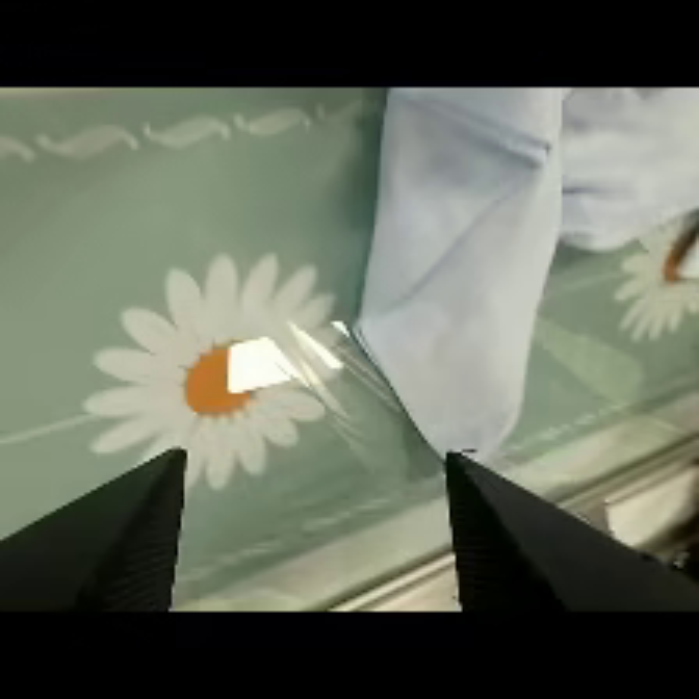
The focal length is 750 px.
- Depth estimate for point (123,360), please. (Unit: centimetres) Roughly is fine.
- roughly 29 centimetres
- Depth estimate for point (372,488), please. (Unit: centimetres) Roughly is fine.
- roughly 41 centimetres
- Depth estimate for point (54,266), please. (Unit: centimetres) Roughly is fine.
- roughly 26 centimetres
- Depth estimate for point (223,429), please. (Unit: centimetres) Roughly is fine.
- roughly 33 centimetres
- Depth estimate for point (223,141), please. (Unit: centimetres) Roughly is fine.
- roughly 28 centimetres
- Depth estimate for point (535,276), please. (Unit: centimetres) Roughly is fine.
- roughly 38 centimetres
